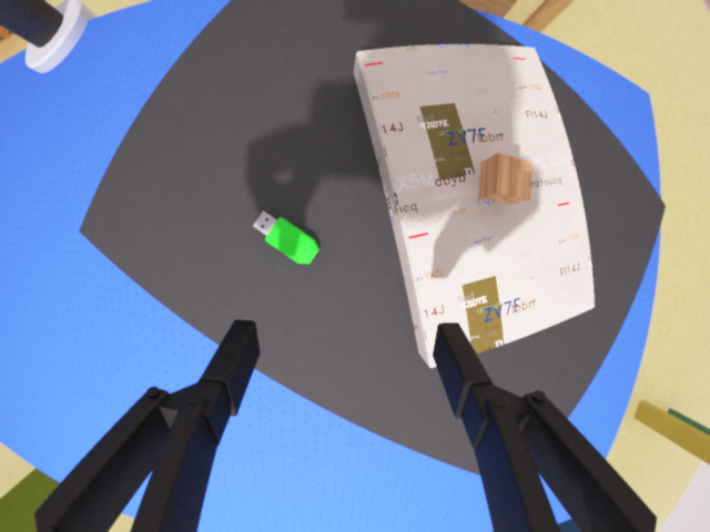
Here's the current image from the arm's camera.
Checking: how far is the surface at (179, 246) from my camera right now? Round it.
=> roughly 20 cm
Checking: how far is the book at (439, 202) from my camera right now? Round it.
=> roughly 18 cm
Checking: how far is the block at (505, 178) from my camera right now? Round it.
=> roughly 16 cm
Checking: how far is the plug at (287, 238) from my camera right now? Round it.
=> roughly 19 cm
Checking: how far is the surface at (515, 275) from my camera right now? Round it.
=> roughly 18 cm
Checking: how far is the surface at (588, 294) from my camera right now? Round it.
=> roughly 19 cm
